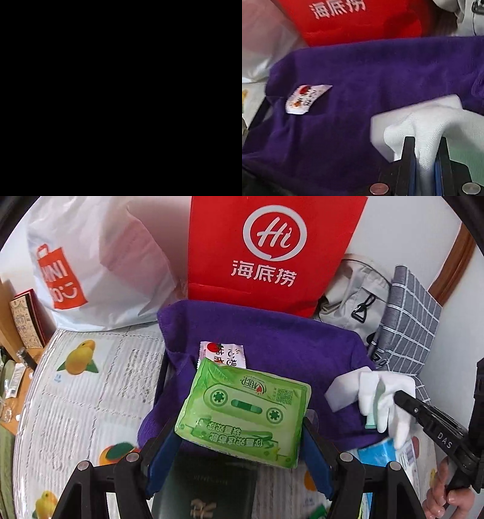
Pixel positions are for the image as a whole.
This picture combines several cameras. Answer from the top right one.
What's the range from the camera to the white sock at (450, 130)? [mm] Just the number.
112

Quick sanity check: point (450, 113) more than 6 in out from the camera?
No

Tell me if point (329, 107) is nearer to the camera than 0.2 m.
No

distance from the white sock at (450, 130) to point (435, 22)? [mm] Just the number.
257

